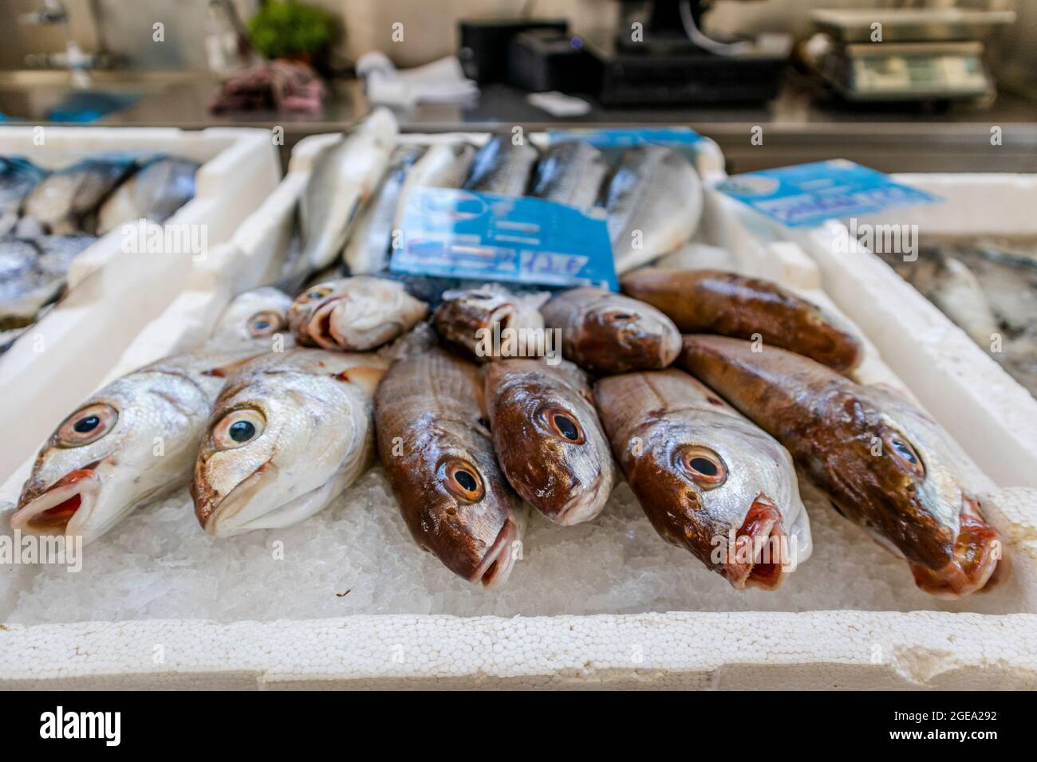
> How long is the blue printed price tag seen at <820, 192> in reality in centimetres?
~14.4 cm.
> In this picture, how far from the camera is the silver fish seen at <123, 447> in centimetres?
~32.3 cm.
